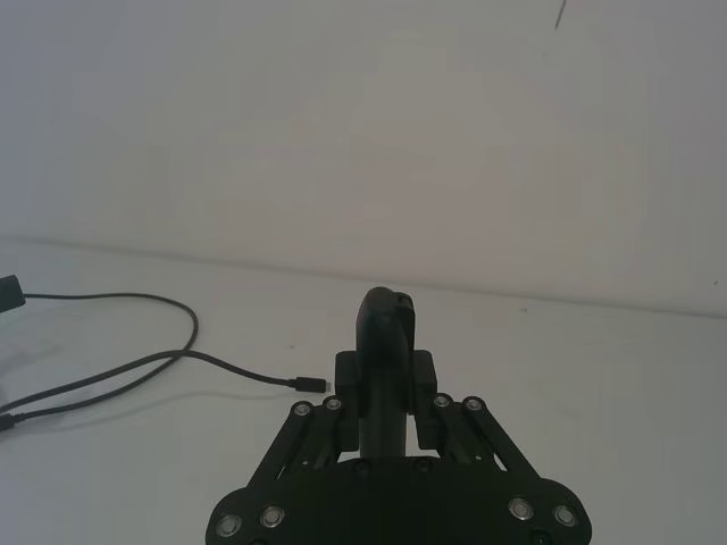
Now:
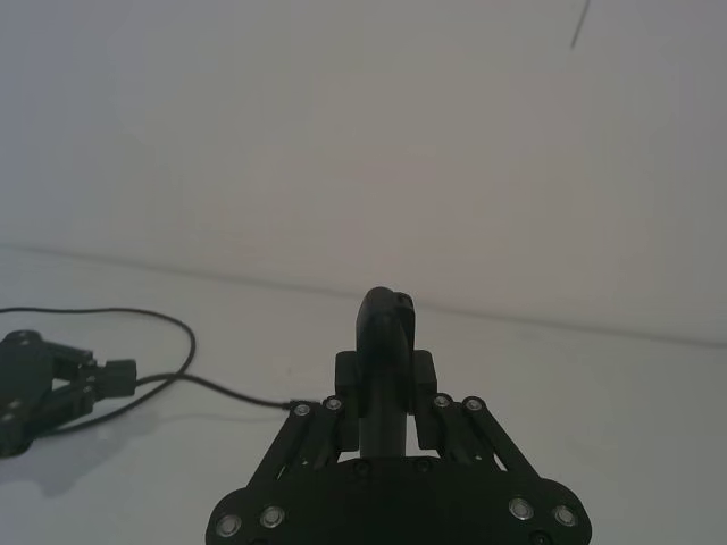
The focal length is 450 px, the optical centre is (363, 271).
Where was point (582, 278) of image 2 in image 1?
[576, 255]
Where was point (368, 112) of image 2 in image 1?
[366, 93]
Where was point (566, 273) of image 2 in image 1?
[561, 250]
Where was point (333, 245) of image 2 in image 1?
[332, 227]
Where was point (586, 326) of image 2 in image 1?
[581, 302]
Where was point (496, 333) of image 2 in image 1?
[494, 310]
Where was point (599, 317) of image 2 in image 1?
[593, 293]
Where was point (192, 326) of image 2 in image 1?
[194, 308]
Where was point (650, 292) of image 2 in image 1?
[643, 267]
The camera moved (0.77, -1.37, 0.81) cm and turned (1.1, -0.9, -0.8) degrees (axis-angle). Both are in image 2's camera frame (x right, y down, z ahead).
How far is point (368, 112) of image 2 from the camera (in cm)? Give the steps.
Match in image 1: (366, 93)
Lens distortion: small
With the camera's turn undone = (366, 93) rotated by (-1.1, 0.9, 0.8) degrees = (375, 103)
Shift in y = 103 - 112 = -9 px, too small to triangulate
Depth by eye ≈ 49.9 cm
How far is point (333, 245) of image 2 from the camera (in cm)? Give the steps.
Match in image 1: (332, 227)
Lens distortion: small
With the camera's turn undone = (332, 227) rotated by (-1.1, 0.9, 0.8) degrees = (340, 235)
Shift in y = 235 - 245 = -10 px
Pixels from centre = 235 - 271 = -36 px
Depth = (focal length × move down - pixels from centre × move ahead) / shift = (450 × (-1.37) - (-36) × 0.81) / (-10) = (-616.5 - (-29.16)) / (-10) = -587.34 / (-10) = 58.7 cm
